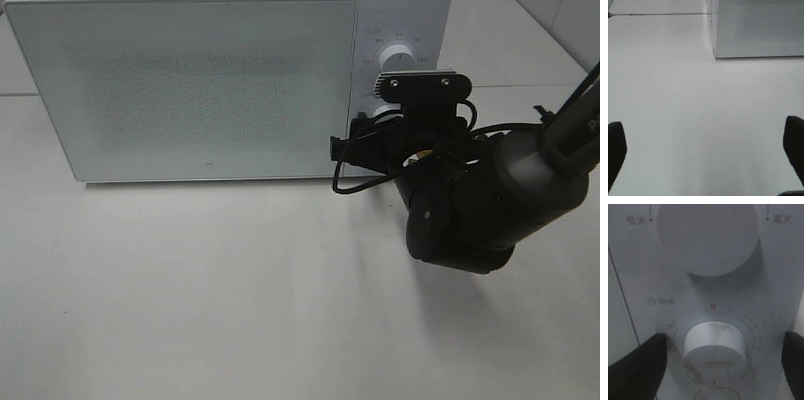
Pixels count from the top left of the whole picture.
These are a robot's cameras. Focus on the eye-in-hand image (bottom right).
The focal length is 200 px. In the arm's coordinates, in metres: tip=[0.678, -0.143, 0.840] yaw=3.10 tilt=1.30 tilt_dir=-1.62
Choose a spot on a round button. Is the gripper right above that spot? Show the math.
Round button: at (714, 394)
Spot straight below the gripper: (725, 347)
Error right in the image: about -0.005 m
Error up in the image: about 0.001 m
Image right, in the arm's axes = (cos(yaw), sin(yaw)) = (cos(3.10), sin(3.10)) = (-0.999, 0.042)
Image up, in the arm's axes = (-sin(yaw), cos(yaw)) = (-0.042, -0.999)
Move = error right * image right + error up * image up = -0.005 * (-0.999, 0.042) + 0.001 * (-0.042, -0.999) = (0.005, -0.001) m
New position = tip + move = (0.678, -0.143) + (0.005, -0.001) = (0.683, -0.144) m
Length of the move = sqrt(0.005^2 + (-0.001)^2) = 0.005 m
Lined up (within 0.02 m)? 0.005 < 0.02, so yes
